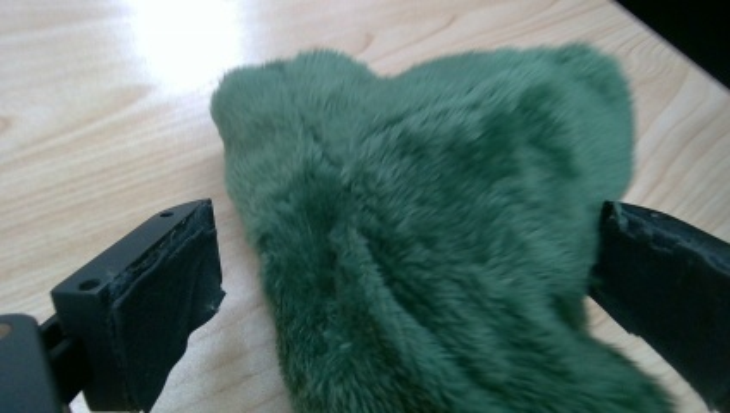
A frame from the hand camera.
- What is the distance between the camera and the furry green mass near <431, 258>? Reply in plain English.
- The furry green mass near <431, 258> lies at roughly 7 cm from the camera.
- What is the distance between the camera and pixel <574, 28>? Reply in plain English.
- Pixel <574, 28> lies at roughly 26 cm from the camera.
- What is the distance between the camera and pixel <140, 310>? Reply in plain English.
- Pixel <140, 310> lies at roughly 6 cm from the camera.
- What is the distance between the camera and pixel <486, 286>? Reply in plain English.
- Pixel <486, 286> lies at roughly 7 cm from the camera.
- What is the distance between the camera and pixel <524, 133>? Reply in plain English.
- Pixel <524, 133> lies at roughly 9 cm from the camera.
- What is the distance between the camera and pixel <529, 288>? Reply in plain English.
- Pixel <529, 288> lies at roughly 7 cm from the camera.
